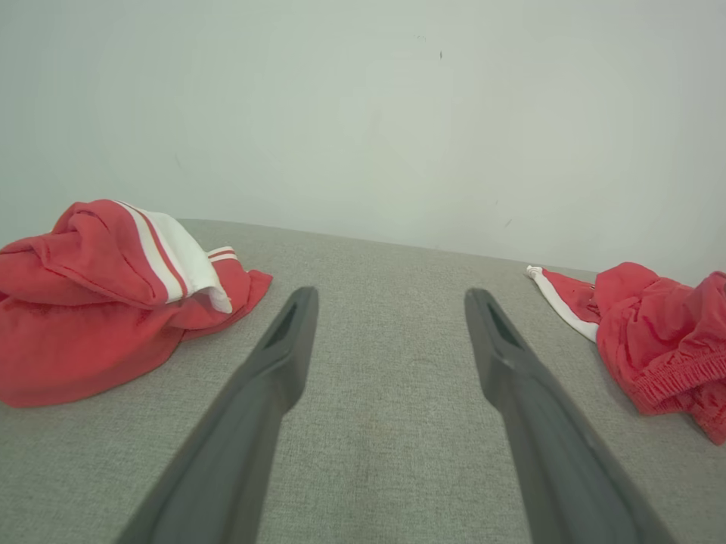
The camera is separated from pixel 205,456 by 6.1cm.
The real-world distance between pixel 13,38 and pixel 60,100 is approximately 10.4cm.
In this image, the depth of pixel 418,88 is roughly 55.6cm.
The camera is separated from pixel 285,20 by 52.0cm.
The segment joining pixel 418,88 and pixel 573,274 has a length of 35.4cm.
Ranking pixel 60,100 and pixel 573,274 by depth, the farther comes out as pixel 60,100.
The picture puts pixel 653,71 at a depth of 53.8cm.
